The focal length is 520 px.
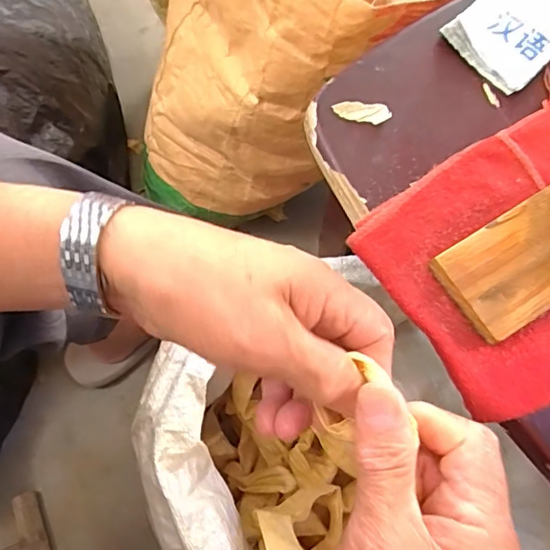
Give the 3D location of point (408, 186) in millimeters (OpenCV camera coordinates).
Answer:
(86, -57, 339)

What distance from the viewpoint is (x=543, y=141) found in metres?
0.343

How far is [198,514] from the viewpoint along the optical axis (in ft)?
1.084

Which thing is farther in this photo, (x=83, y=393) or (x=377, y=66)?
(x=83, y=393)

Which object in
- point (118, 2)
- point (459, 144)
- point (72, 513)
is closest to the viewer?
point (459, 144)

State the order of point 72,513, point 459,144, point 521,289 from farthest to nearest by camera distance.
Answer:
1. point 72,513
2. point 459,144
3. point 521,289

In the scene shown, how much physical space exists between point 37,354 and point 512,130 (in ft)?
2.162

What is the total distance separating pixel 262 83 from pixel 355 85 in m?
0.146

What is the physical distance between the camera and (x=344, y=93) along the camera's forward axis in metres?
0.357

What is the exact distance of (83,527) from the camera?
0.675 m

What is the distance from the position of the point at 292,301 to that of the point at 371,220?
13.2cm

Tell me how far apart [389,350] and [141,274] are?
0.116m

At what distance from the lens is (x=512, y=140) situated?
0.345 m

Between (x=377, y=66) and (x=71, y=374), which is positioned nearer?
(x=377, y=66)

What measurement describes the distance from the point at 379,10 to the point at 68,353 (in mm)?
576

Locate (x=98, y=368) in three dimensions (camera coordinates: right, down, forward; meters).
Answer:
(-0.248, 0.132, 0.715)

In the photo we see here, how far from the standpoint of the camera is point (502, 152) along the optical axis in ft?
1.116

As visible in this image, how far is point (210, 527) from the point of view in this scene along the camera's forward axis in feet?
1.089

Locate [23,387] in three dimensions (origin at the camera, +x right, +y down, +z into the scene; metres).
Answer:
(-0.363, 0.162, 0.727)

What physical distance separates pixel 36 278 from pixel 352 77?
0.814 ft

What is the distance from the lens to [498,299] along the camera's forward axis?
29.8 cm

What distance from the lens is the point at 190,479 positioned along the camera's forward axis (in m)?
0.346

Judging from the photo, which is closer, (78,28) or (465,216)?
(465,216)
